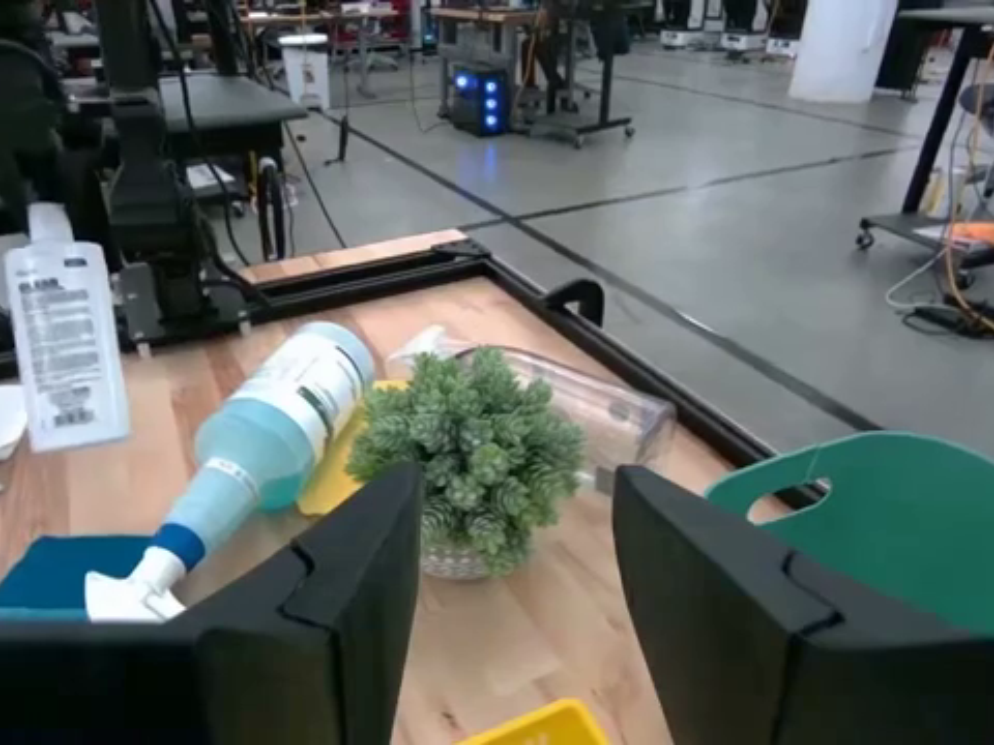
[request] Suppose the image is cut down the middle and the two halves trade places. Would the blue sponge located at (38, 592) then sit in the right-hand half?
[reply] yes
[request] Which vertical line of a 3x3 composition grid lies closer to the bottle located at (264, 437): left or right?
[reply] left
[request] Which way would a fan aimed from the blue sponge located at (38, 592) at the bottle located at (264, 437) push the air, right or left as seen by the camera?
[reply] right
